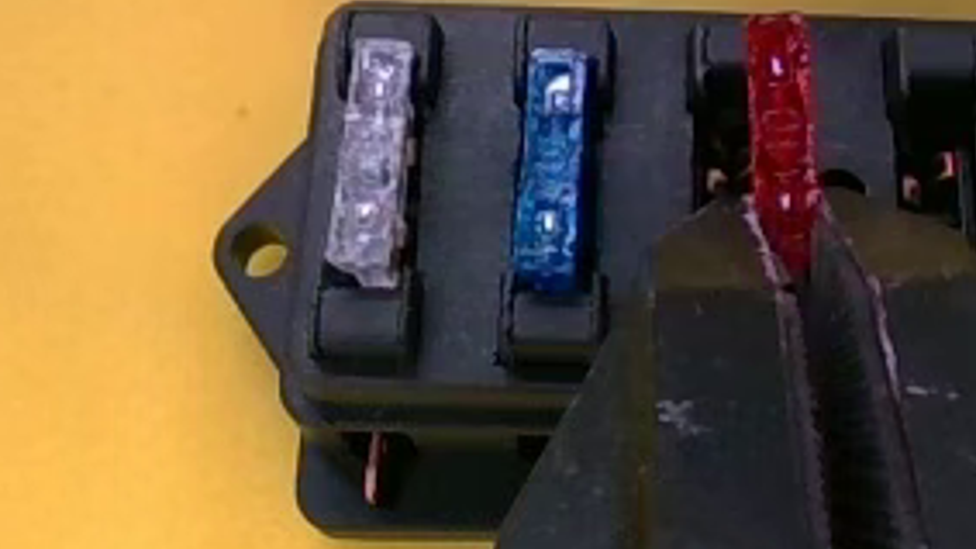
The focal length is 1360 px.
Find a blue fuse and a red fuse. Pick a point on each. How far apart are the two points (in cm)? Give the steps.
Blue fuse: at (553, 122), depth ~ 11.7 cm
Red fuse: at (777, 39), depth ~ 11.5 cm
Gap across the image ~ 2.0 cm
Depth gap = 11.7 - 11.5 = 0.2 cm
Straight-line distance = sqrt(gap across the image**2 + depth gap**2) = sqrt(2.0**2 + 0.2**2) = 2.0 cm
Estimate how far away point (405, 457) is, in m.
0.122
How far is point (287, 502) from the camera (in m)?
0.130
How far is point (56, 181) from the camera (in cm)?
14.0
